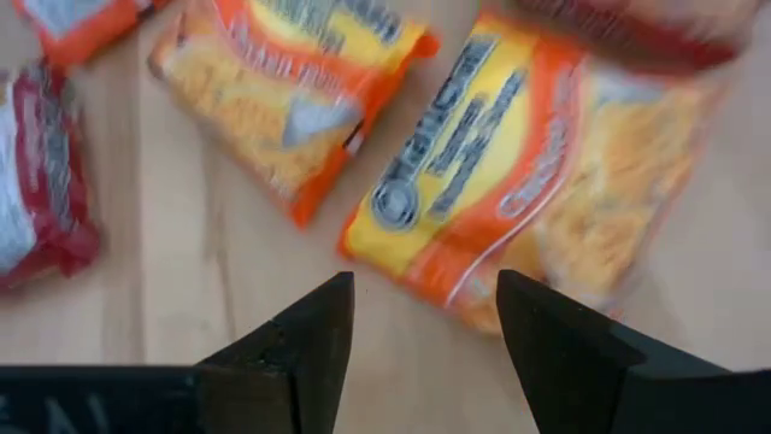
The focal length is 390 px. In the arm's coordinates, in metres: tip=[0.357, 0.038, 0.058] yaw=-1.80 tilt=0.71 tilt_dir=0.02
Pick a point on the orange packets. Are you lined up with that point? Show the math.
Orange packets: at (290, 103)
Where the gripper would land if it went straight down: (439, 305)
Gap right in the picture ≈ -0.063 m
Gap up in the picture ≈ 0.091 m
Picture right, in the arm's axes = (cos(yaw), sin(yaw)) = (cos(-1.80), sin(-1.80)) = (-0.227, -0.974)
Picture up, in the arm's axes = (-sin(yaw), cos(yaw)) = (0.974, -0.227)
Move = gap right × picture right + gap up × picture up = -0.063 × (-0.227, -0.974) + 0.091 × (0.974, -0.227) = (0.103, 0.041) m
New position = tip + move = (0.357, 0.038) + (0.103, 0.041) = (0.460, 0.079) m
Length of the move = √(0.103² + 0.041²) = 0.111 m
Lined up (within 0.02 m)? 0.111 ≥ 0.02, so no
